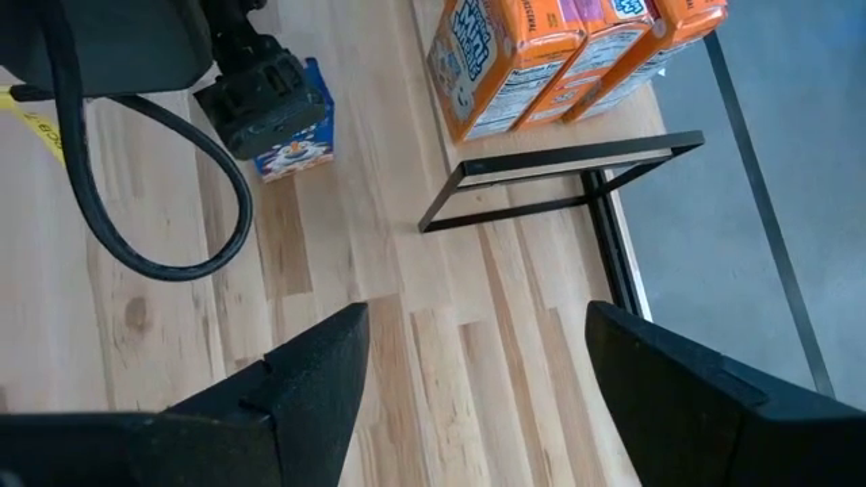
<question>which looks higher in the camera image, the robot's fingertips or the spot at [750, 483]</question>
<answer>In the camera image, the robot's fingertips appear higher than the spot at [750, 483].</answer>
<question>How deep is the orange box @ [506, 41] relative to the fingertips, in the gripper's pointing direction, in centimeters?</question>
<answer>Something like 15.1 centimeters.</answer>
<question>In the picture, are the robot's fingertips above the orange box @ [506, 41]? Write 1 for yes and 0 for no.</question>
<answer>0.</answer>
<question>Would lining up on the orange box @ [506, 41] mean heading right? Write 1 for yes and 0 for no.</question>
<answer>1</answer>
